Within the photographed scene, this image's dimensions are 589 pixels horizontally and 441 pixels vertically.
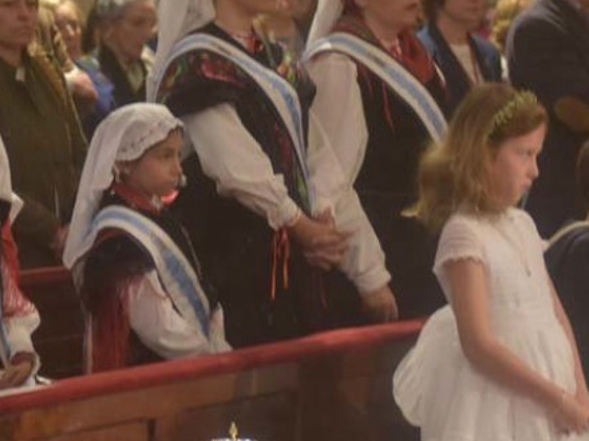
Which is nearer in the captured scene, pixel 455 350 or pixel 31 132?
pixel 455 350

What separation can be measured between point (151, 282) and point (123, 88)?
8.62 feet

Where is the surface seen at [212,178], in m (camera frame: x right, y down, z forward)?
(-0.23, -0.12, 6.78)

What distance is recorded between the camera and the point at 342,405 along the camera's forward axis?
6617 mm

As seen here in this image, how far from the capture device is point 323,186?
6.98 m

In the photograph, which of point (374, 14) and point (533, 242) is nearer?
point (533, 242)

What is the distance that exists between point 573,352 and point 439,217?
0.47m

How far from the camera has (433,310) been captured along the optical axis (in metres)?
7.36

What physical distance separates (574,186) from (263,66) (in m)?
1.53

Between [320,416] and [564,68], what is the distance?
1.95 metres

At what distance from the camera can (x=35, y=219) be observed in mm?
7475

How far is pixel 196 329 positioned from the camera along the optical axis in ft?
21.3

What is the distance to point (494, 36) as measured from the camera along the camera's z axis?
996 cm

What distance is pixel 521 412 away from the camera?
5.92m

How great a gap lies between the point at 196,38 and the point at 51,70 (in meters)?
1.00

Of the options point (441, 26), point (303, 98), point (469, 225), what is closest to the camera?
point (469, 225)

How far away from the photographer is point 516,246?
6.00m

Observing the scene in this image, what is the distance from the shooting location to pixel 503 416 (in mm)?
5915

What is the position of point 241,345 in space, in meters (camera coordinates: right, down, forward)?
(-0.15, 0.35, 6.89)

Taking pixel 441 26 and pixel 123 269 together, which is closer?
pixel 123 269

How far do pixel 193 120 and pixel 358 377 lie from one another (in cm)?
85

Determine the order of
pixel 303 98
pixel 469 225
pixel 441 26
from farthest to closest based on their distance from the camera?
1. pixel 441 26
2. pixel 303 98
3. pixel 469 225

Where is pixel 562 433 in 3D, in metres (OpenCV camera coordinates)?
(0.65, 0.52, 5.92)
